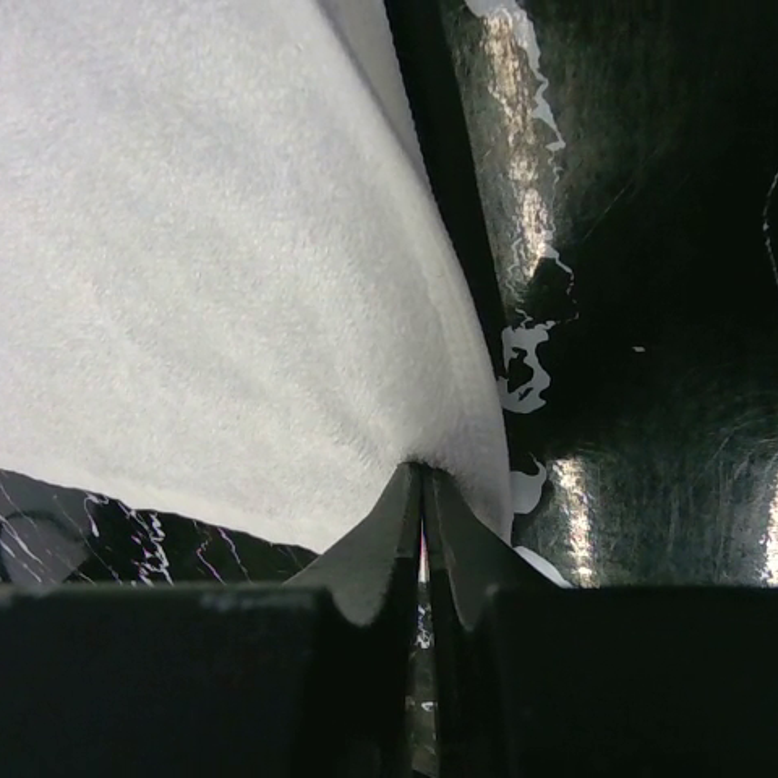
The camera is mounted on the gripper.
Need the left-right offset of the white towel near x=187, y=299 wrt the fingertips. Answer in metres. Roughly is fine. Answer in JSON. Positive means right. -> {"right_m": -0.05}
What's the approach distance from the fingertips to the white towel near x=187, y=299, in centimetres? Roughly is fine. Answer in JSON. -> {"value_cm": 3}
